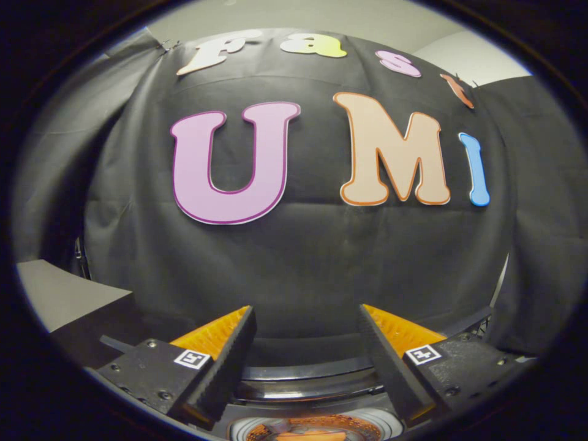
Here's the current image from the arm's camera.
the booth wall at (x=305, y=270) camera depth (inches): 12.2
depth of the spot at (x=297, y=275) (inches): 12.2
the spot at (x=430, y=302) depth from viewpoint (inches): 13.0
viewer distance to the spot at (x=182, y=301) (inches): 11.7
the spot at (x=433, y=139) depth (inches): 13.2
